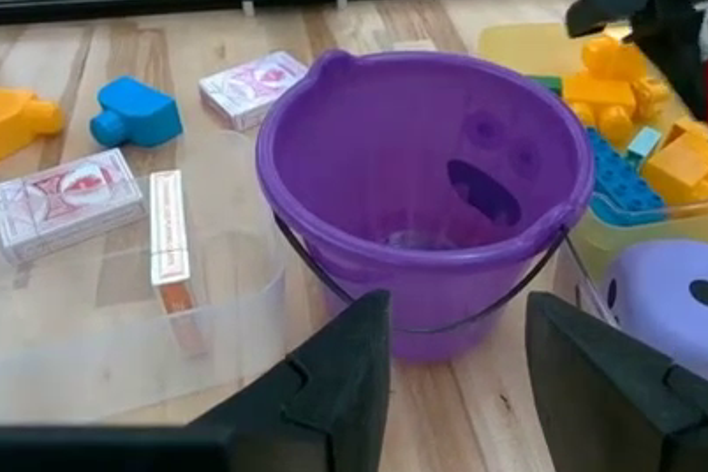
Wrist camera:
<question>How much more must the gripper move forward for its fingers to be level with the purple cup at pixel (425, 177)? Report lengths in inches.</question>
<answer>about 10.8 inches</answer>
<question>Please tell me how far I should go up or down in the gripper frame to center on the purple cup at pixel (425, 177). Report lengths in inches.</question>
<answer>down: 2.2 inches</answer>
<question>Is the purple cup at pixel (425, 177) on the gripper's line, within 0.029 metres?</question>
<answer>no</answer>
